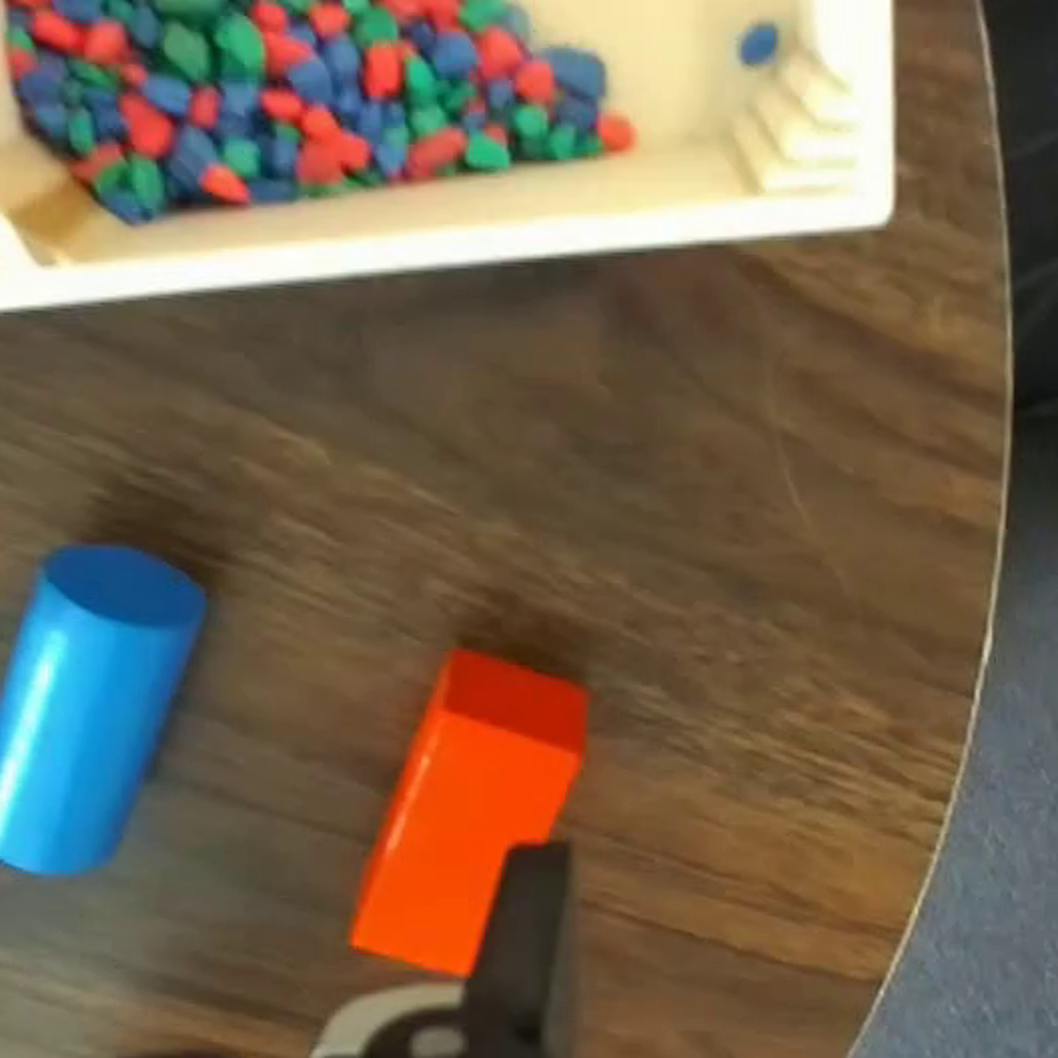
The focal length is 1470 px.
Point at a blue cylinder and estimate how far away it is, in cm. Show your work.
Position in the image: (119, 602)
Edges: (29, 870), (135, 552)
Span in pixels = √((135 - 29)² + (870 - 552)²) = 335 px
Physical span ≈ 6.6 cm
Depth = focal length × physical span / span in pixels = 1470 × 6.6 / 335 = 29.0 cm
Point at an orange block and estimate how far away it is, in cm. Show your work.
Position in the image: (501, 732)
Edges: (417, 964), (528, 669)
Span in pixels = √((528 - 417)² + (964 - 669)²) = 315 px
Physical span ≈ 6.5 cm
Depth = focal length × physical span / span in pixels = 1470 × 6.5 / 315 = 30.3 cm
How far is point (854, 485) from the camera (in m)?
0.293
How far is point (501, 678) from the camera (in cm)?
29.7
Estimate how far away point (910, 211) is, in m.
0.269
